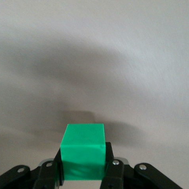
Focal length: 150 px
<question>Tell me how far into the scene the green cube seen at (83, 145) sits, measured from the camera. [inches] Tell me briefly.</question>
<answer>Estimated at 4.7 inches.</answer>
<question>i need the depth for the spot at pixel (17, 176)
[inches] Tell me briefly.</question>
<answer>About 4.0 inches.</answer>
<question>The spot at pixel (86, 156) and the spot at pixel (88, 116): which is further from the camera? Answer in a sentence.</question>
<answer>The spot at pixel (88, 116) is the farther one.</answer>
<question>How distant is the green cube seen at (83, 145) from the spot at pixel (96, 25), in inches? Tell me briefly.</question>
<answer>~4.7 inches</answer>
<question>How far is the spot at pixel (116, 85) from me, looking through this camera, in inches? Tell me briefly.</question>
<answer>6.7 inches from the camera.</answer>
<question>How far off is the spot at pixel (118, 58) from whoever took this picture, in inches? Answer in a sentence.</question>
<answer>That's 6.4 inches.</answer>
